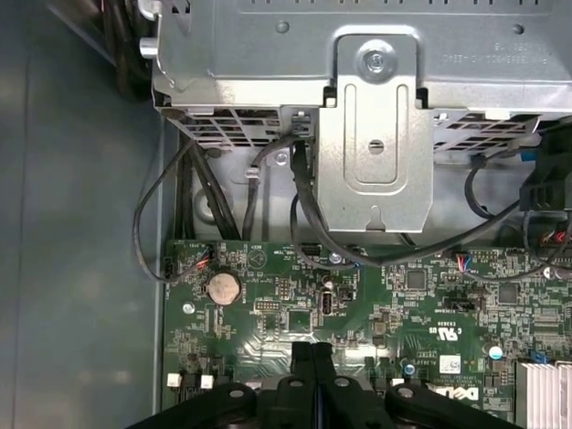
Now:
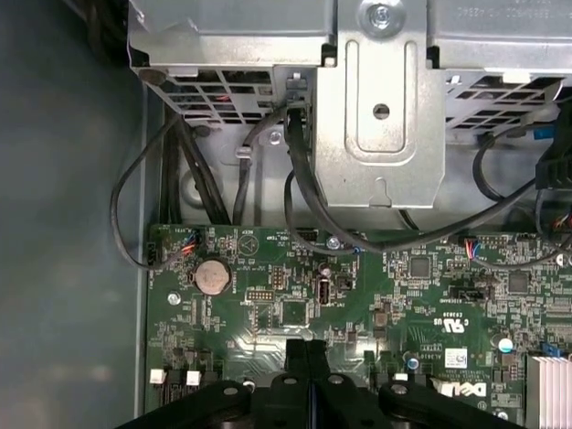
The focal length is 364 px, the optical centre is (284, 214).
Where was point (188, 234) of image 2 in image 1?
[202, 249]
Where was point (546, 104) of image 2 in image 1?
[528, 134]
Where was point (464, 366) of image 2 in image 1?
[458, 371]
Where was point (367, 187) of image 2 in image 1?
[364, 214]
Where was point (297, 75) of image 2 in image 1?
[301, 113]
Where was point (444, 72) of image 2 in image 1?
[432, 111]
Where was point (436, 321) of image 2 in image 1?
[431, 330]
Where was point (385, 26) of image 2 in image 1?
[379, 70]
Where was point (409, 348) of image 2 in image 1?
[406, 354]
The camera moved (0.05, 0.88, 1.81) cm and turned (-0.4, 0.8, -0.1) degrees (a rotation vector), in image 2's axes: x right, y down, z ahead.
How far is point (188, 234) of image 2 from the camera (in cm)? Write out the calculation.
Match in image 1: (202, 249)
Lens distortion: small
With the camera's turn undone = (202, 249) rotated by (0.4, -0.8, 0.1) degrees = (197, 246)
Parallax in y = 246 − 234 = 12 px
Pixels from centre = 246 − 214 = 32 px
Depth = (focal length × move down − pixels from centre × move ahead) ÷ parallax = (364 × 0.88 − 32 × 1.81) ÷ 12 = (320.32 − 57.92) ÷ 12 = 262.4 ÷ 12 = 21.9 cm
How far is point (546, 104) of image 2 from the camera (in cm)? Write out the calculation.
Match in image 1: (528, 134)
Lens distortion: small
With the camera's turn undone = (528, 134) rotated by (0.4, -0.8, 0.1) degrees = (521, 132)
Parallax in y = 132 − 104 = 28 px
Pixels from centre = 132 − 214 = -82 px
Depth = (focal length × move down − pixels from centre × move ahead) ÷ parallax = (364 × 0.88 − (-82) × 1.81) ÷ 28 = (320.32 − (-148.42)) ÷ 28 = 468.74 ÷ 28 = 16.7 cm
